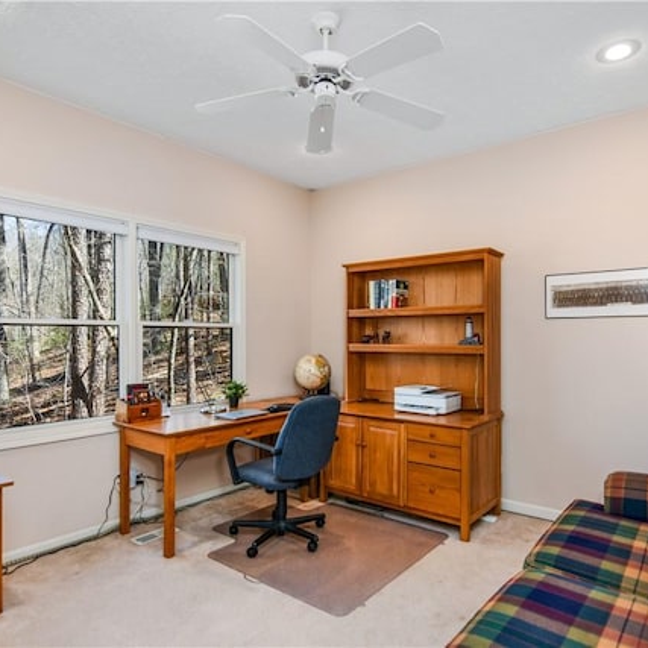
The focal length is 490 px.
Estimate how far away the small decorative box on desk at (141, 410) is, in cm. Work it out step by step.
Endpoints: (115, 411), (162, 410)
Actual size ≈ 31.7 cm
Size in the image = √((162 − 115)² + (411 − 410)²) = 47 px
Distance = focal length × actual size / size in the image = 490 × 31.7 / 47 = 330.5 cm
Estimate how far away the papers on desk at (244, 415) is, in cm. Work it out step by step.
Endpoints: (215, 418), (266, 410)
Actual size ≈ 36.4 cm
Size in the image = √((266 − 215)² + (418 − 410)²) = 52 px
Distance = focal length × actual size / size in the image = 490 × 36.4 / 52 = 343.0 cm
